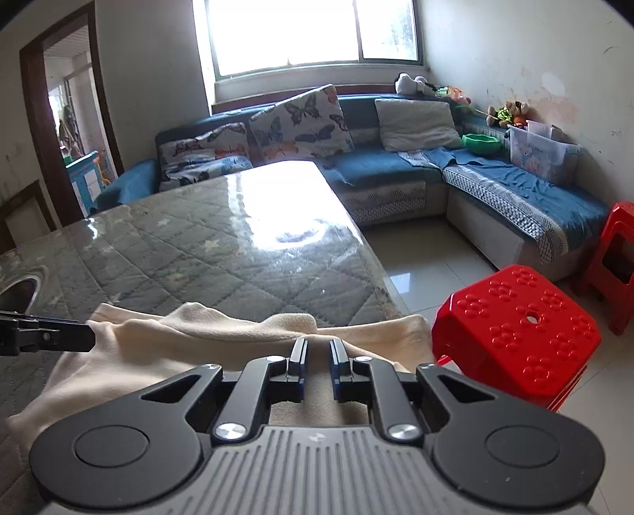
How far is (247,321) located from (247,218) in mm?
201

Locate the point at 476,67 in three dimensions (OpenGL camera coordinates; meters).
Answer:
(1.289, 1.650, -1.659)

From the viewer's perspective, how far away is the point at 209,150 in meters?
1.66

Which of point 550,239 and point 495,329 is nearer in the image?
point 495,329

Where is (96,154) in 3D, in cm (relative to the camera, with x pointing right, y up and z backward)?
(-267.6, 145.9, -263.6)

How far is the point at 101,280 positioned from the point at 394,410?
36.9 centimetres

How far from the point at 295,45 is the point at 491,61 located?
172.1cm

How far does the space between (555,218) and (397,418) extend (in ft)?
4.25

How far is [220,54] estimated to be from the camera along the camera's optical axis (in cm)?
203.7

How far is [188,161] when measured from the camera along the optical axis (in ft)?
5.31

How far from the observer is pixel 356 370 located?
0.10 m

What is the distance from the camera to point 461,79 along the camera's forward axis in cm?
189.9

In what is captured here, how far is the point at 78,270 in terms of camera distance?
329 millimetres

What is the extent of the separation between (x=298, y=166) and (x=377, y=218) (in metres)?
1.07

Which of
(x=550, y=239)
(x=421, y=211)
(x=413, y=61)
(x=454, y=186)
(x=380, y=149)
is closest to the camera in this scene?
(x=550, y=239)

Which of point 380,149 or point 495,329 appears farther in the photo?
point 380,149

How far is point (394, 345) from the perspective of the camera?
0.544ft

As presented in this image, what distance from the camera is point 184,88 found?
1.61 m

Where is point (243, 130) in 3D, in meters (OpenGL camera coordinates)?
(-0.466, 0.934, -1.712)

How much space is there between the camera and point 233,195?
45.2 centimetres

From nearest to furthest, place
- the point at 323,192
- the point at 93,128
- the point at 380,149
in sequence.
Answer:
1. the point at 323,192
2. the point at 380,149
3. the point at 93,128

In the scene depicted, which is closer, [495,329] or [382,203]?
[495,329]

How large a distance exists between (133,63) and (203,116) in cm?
73.1
